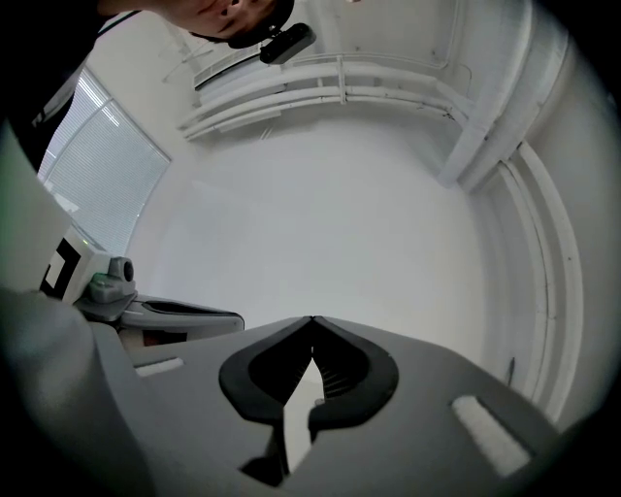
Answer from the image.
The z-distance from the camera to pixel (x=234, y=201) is 110.6 centimeters.
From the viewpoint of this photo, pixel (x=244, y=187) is 114.0 centimeters away.
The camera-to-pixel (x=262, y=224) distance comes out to 96.5 centimeters.
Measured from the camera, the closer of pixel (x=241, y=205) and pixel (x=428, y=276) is pixel (x=428, y=276).
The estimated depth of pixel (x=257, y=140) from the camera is 140.0 centimeters.
